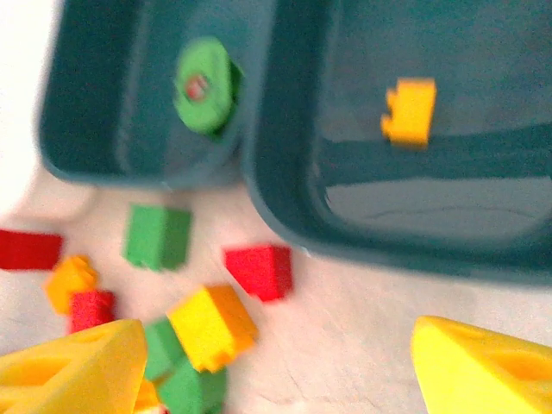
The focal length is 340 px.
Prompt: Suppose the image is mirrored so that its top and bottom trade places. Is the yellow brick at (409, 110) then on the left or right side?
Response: right

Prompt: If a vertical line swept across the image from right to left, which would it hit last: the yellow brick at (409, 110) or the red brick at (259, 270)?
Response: the red brick

